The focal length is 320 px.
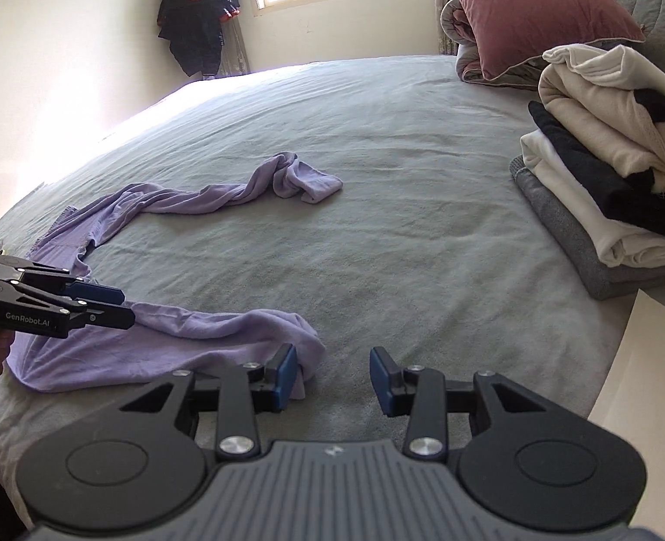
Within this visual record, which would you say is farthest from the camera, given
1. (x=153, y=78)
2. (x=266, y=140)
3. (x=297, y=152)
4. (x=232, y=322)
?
(x=153, y=78)

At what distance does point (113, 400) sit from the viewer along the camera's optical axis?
0.619 feet

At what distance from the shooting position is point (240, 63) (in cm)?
230.6

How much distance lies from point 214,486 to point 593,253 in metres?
0.269

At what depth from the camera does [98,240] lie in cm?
37.9

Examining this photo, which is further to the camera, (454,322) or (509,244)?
(509,244)

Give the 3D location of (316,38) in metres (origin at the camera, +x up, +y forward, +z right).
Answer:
(1.841, 2.092, -0.127)

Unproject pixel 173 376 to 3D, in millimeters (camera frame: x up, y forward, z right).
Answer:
(-31, 83, -46)

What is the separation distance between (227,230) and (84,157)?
3.751 feet

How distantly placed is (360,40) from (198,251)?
8.050 ft

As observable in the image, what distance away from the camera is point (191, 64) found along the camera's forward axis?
1977 mm

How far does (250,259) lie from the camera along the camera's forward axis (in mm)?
282

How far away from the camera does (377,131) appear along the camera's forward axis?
471 millimetres

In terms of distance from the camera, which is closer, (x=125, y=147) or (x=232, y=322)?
(x=232, y=322)

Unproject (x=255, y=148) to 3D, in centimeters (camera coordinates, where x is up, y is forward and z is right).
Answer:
(20.6, 50.8, -12.9)

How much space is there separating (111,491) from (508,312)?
0.225 metres

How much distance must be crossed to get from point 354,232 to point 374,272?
0.188ft

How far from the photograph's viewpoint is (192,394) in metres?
0.081

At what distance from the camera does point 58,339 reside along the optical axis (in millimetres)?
239

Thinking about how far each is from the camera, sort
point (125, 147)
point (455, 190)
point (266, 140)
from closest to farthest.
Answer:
point (455, 190) → point (266, 140) → point (125, 147)

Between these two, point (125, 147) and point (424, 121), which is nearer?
point (424, 121)

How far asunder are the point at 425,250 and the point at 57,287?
32.6 cm

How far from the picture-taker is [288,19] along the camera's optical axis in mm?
2022
